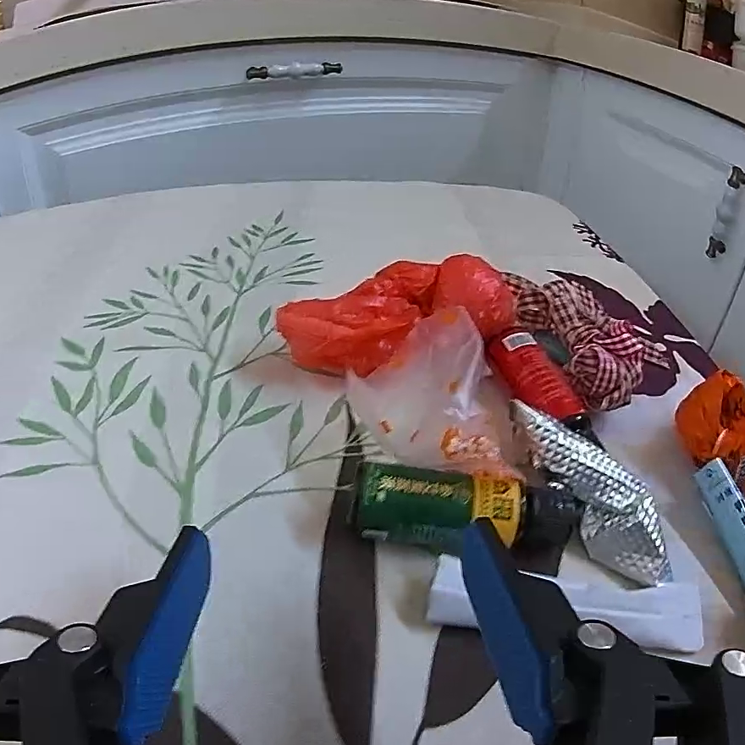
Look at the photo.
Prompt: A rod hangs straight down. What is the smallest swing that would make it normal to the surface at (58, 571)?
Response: 0 deg.

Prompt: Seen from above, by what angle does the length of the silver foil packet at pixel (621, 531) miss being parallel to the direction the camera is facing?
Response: 44 deg.

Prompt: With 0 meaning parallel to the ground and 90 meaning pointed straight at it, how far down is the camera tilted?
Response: 39 deg.

